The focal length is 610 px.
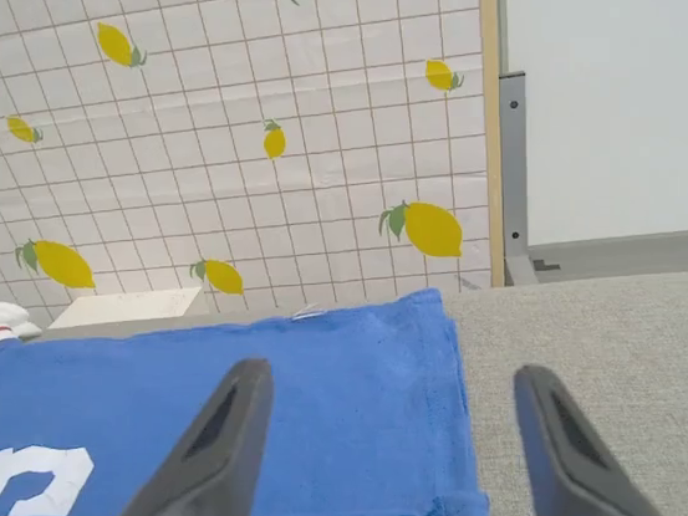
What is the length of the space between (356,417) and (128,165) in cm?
72.3

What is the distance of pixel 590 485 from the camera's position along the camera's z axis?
7.7 cm

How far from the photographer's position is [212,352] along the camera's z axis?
1.252 feet

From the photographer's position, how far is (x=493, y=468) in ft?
0.825

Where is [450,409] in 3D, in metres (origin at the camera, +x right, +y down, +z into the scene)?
(0.052, 0.073, 0.288)

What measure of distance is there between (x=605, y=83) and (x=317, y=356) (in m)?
0.791

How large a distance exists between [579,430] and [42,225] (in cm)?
102.1

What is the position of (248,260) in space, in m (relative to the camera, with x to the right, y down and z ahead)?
(-0.143, 0.006, 0.960)

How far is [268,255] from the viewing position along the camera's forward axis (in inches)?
37.44

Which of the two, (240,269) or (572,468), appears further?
(240,269)

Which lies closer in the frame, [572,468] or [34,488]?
[572,468]

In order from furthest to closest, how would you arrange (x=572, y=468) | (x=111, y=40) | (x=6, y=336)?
1. (x=111, y=40)
2. (x=6, y=336)
3. (x=572, y=468)

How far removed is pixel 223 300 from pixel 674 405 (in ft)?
2.562

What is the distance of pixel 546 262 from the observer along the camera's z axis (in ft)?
3.579

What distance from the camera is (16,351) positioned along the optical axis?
0.417 metres

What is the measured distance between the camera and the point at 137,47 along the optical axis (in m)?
0.843

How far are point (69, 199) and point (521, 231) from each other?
71.8 cm

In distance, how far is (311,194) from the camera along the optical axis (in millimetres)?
896

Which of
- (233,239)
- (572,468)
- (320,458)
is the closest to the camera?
(572,468)

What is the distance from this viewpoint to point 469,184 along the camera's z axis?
0.858m

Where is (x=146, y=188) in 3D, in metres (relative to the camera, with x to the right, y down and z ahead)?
(-0.284, -0.099, 0.929)

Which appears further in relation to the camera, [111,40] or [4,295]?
[4,295]

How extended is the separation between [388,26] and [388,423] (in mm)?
619
